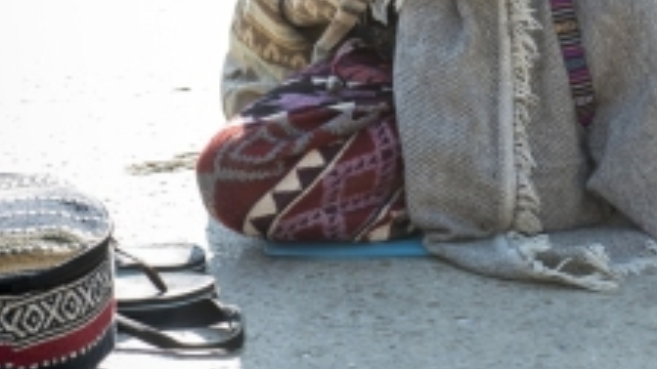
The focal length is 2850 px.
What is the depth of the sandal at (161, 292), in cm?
352.9
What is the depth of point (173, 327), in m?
3.477
